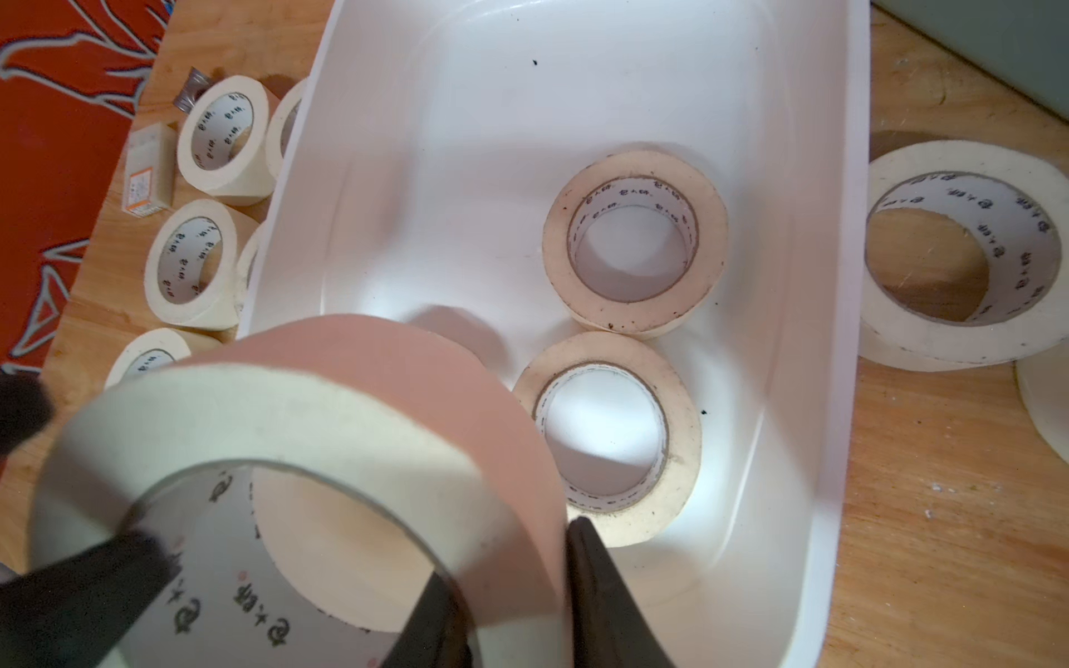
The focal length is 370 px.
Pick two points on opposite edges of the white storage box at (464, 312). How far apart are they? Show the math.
True size: about 33.8 cm
Endpoints: (250, 297), (857, 340)
Apparent size = sqrt((857 - 250)^2 + (340 - 297)^2) = 609 px
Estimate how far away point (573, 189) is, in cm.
26.1
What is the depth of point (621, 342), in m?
0.233
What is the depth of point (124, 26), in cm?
49.9
